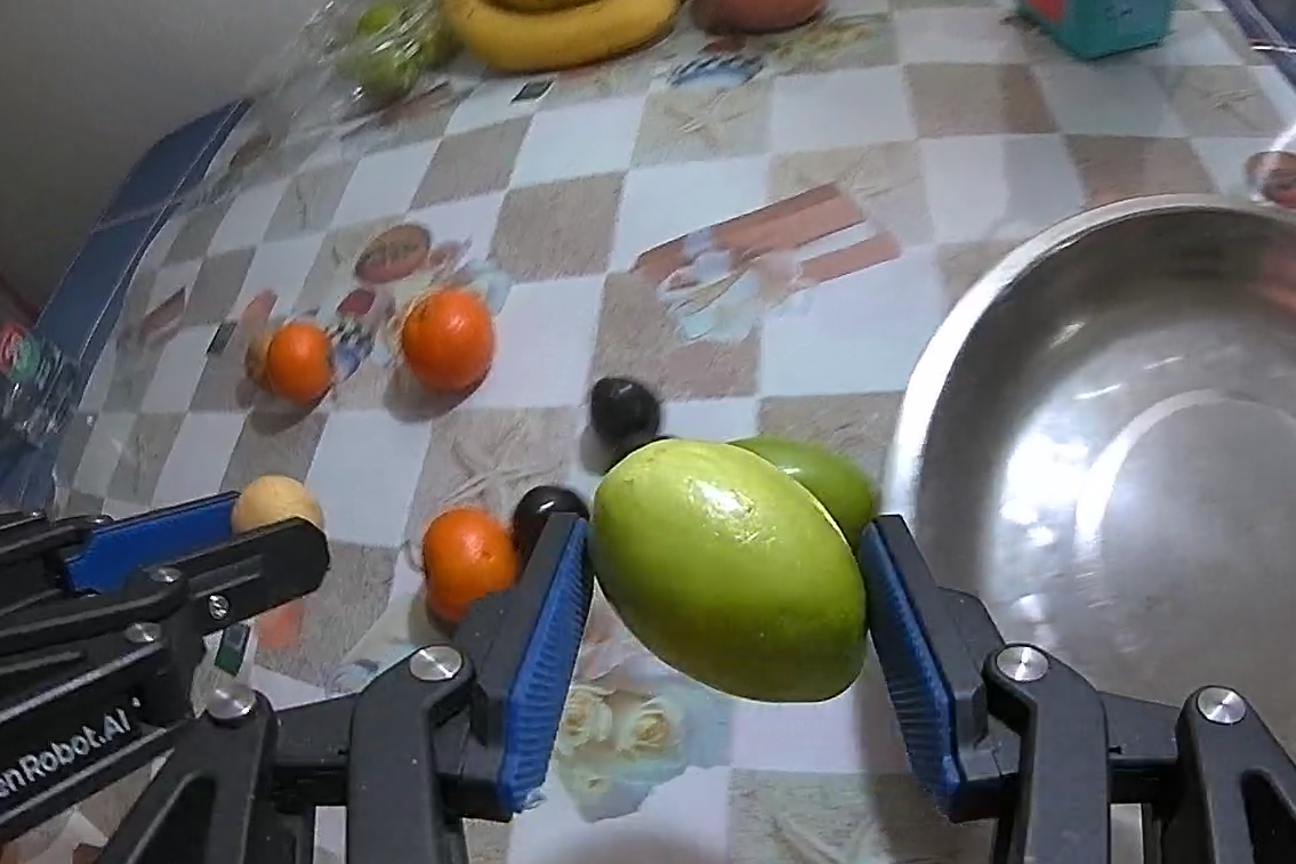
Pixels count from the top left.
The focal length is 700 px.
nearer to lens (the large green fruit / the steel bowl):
the large green fruit
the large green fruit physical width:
0.042 meters
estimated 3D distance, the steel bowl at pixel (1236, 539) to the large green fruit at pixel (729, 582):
0.177 meters
